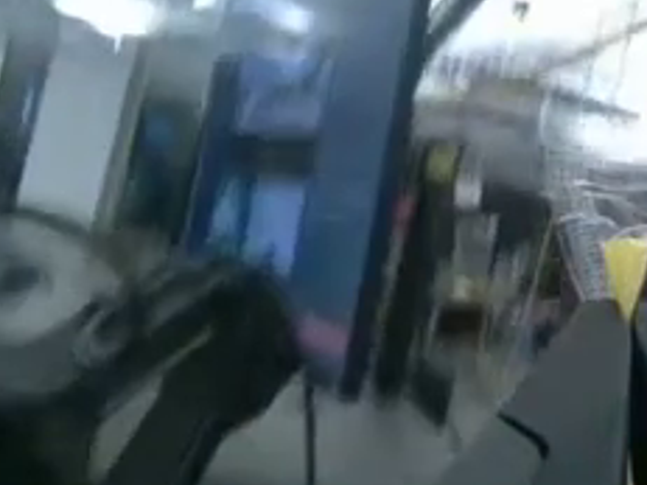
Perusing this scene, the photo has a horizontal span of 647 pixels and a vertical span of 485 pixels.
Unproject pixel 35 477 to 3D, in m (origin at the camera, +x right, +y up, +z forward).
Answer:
(-0.104, -0.087, 0.383)

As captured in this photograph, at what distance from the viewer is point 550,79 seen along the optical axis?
4.277m

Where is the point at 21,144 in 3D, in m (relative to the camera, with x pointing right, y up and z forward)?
(-1.123, 0.384, 3.863)

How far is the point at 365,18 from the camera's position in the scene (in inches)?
27.99

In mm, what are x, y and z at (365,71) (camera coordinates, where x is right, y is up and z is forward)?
(33, 129, 699)

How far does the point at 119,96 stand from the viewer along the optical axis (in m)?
3.976

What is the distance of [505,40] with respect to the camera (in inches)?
167.46

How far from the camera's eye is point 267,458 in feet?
3.303

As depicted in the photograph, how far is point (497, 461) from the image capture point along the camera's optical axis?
69 mm

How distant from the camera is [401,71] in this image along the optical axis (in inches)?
25.41

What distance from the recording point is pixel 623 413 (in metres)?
0.075

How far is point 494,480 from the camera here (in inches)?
2.59
